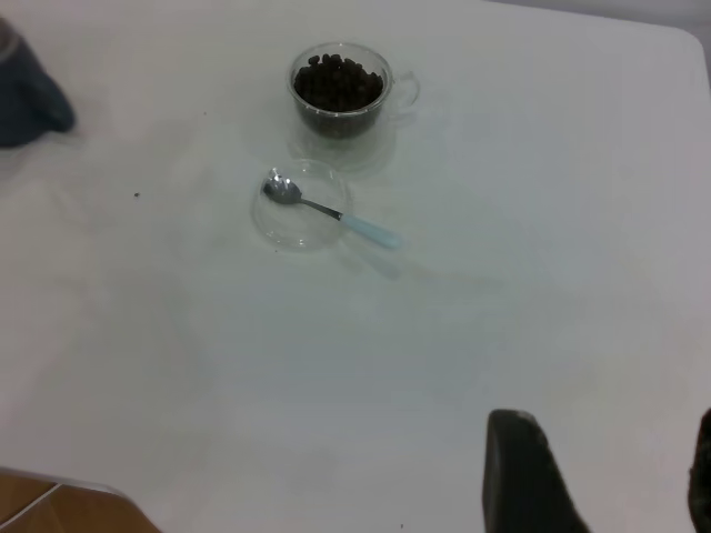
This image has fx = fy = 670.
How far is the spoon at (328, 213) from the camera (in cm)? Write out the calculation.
Actual size ≈ 12.5 cm
Opposite edges: (265, 179), (390, 248)
Size in pixels = √((390 - 265)² + (248 - 179)²) = 143 px
Distance from the camera = focal length · actual size / size in pixels = 670 · 12.5 / 143 = 58.6 cm
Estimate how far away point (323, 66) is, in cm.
57.4
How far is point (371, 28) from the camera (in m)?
0.704
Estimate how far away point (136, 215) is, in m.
0.569
